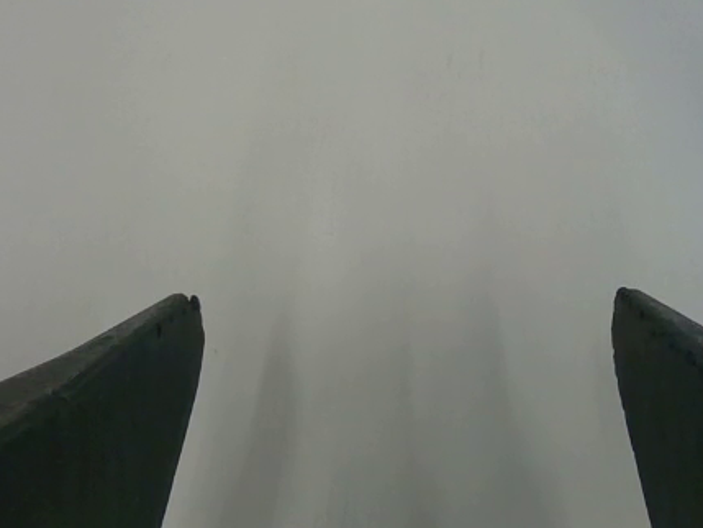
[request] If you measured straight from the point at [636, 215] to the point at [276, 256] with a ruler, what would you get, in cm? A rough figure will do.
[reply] around 11 cm
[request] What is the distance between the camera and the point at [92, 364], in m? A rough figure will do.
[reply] around 0.11 m
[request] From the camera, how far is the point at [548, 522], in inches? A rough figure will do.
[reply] around 7 in
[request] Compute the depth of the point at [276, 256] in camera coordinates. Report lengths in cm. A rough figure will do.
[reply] around 22 cm
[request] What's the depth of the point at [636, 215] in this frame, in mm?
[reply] around 217 mm
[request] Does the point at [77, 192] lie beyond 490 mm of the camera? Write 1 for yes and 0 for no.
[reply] 0
